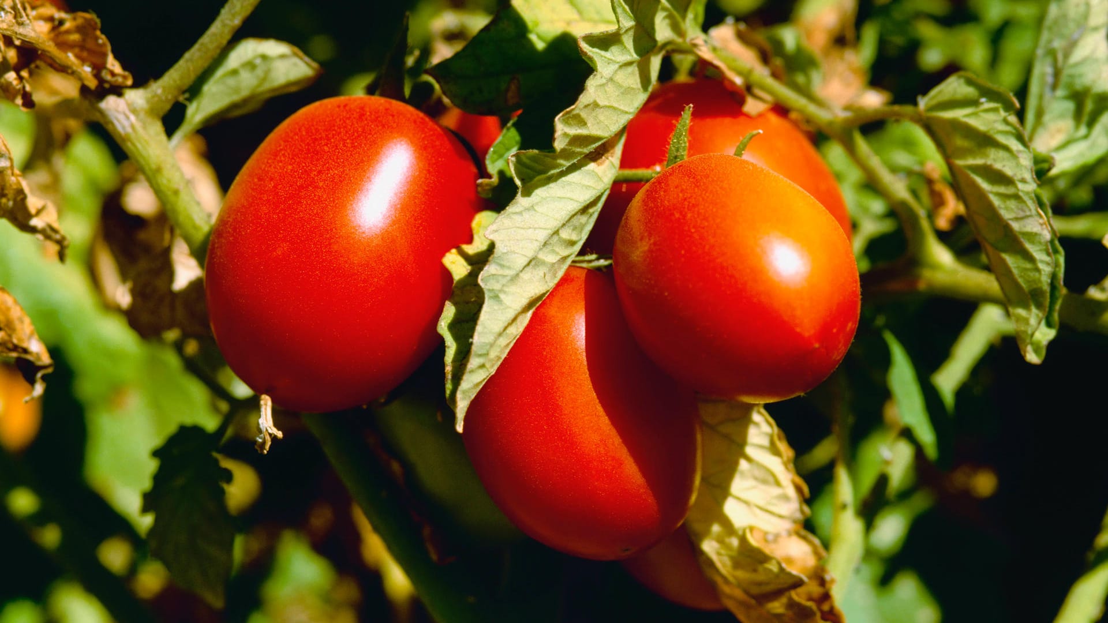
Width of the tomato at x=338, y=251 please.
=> 0.047 m
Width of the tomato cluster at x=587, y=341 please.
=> 0.125 m
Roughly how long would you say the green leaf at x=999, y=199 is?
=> 0.061 m
